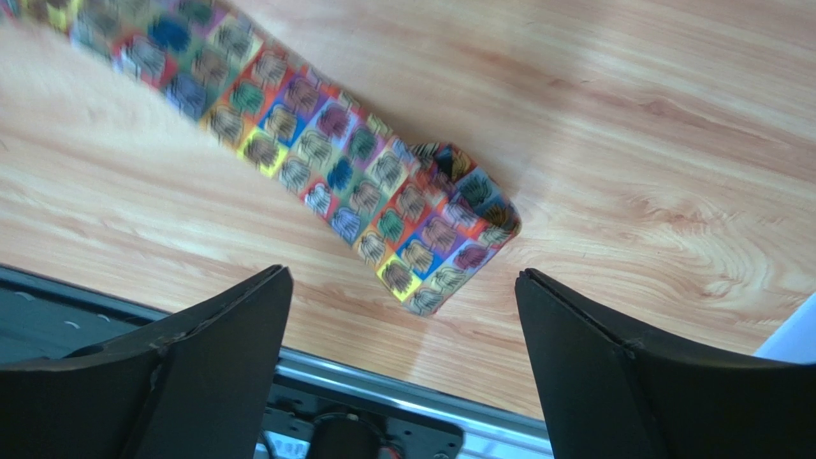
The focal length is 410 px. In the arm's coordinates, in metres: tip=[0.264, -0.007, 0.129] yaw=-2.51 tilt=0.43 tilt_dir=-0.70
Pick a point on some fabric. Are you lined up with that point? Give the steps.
Fabric: pixel (421, 212)
Where the gripper would land: (421, 186)
Offset right in the image: about 0.000 m
Offset up in the image: about -0.015 m
Image right, in the arm's axes = (cos(yaw), sin(yaw)) = (cos(-2.51), sin(-2.51)) = (-0.807, -0.590)
Image up, in the arm's axes = (-sin(yaw), cos(yaw)) = (0.590, -0.807)
Move = offset right * image right + offset up * image up = 0.000 * (-0.807, -0.590) + (-0.015) * (0.590, -0.807) = (-0.009, 0.012) m
Goal = tip + move = (0.264, -0.007) + (-0.009, 0.012) = (0.255, 0.005) m
Length of the move = sqrt((-0.009)^2 + 0.012^2) = 0.015 m
Lined up (within 0.02 m)? 0.015 < 0.02, so yes
